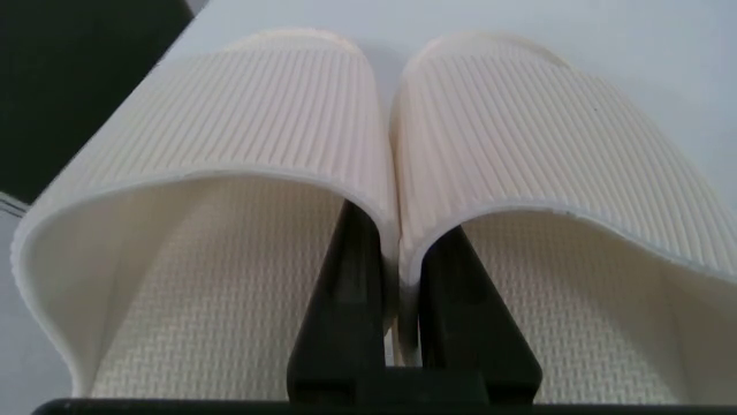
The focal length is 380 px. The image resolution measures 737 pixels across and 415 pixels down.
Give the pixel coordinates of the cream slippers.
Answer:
(288, 137)

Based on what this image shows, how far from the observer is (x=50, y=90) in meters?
0.423
